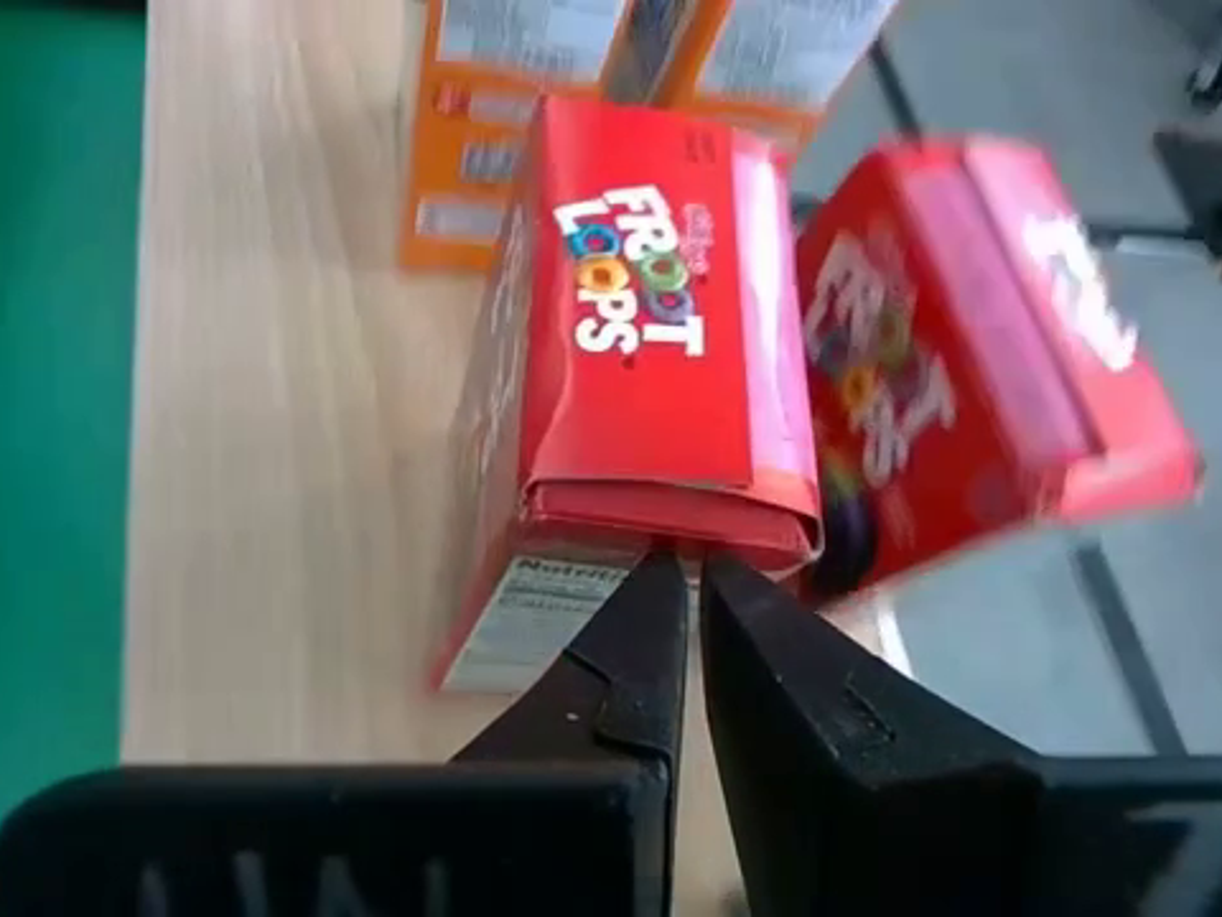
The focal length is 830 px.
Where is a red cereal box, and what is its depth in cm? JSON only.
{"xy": [999, 424], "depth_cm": 13.0}
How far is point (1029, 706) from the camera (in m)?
1.282
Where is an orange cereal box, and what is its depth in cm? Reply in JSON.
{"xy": [512, 49], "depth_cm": 17.6}
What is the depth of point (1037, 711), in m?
1.282
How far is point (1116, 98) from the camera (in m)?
2.121
